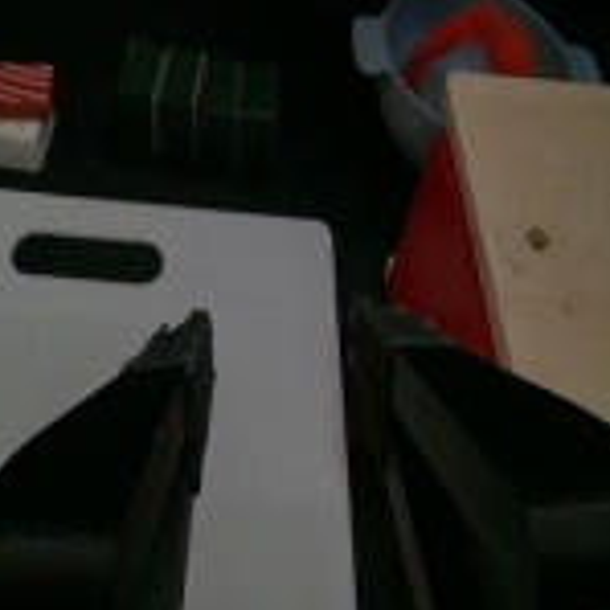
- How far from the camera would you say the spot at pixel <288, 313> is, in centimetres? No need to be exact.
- The camera is 32 cm from the spot at pixel <288, 313>.
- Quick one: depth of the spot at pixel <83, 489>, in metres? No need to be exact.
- About 0.08 m.
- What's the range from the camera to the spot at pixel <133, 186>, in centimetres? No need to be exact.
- 35 cm, roughly.
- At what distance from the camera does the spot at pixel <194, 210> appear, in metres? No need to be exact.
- It's 0.35 m away.
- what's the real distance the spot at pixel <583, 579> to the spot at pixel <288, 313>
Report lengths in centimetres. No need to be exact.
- My estimate is 25 cm.
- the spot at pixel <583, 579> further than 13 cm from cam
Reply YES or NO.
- NO
